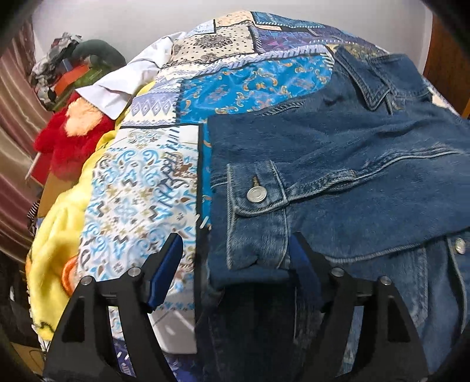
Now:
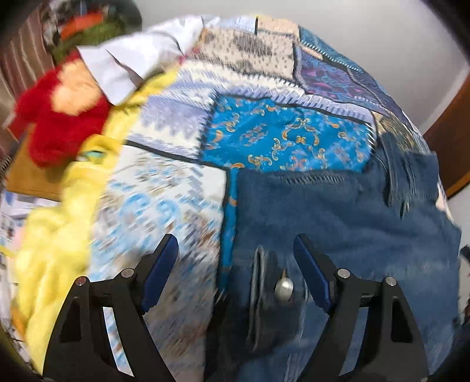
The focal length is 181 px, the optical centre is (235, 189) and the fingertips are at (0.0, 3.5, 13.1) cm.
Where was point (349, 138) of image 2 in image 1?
[307, 70]
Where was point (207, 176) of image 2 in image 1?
[182, 131]
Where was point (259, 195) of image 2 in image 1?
[225, 129]
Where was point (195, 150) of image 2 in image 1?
[173, 119]
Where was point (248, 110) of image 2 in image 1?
[210, 80]
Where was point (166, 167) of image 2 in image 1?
[150, 132]
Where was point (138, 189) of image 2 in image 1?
[128, 148]
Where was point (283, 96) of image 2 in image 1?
[238, 62]
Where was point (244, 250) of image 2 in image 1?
[218, 172]
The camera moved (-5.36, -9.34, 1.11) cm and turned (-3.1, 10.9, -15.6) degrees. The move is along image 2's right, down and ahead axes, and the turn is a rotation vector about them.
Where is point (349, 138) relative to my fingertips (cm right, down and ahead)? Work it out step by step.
Match in image 1: (307, 70)
Lens distortion: too large to triangulate
Depth ≈ 22.5 cm
Right of the camera ≈ 17.2 cm
Down from the camera ≈ -7.6 cm
From the fingertips = (right, down, depth) − fingertips = (17.2, -7.6, 22.5) − (0.0, 3.5, 13.1) = (17.2, -11.1, 9.4) cm
Between the fingers? no
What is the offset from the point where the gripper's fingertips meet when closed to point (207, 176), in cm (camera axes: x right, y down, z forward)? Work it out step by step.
Match in image 1: (182, 131)
Lens distortion: too large to triangulate
Depth ≈ 18.7 cm
Right of the camera = (x − centre x) × depth / focal length = (207 − 235) × 18.7 / 181 = -2.9 cm
Down from the camera = (y − centre y) × depth / focal length = (176 − 189) × 18.7 / 181 = -1.3 cm
From the fingertips = (right, down, depth) − fingertips = (-2.9, -1.3, 18.7) − (0.0, 3.5, 13.1) = (-2.9, -4.8, 5.6) cm
Between the fingers? no
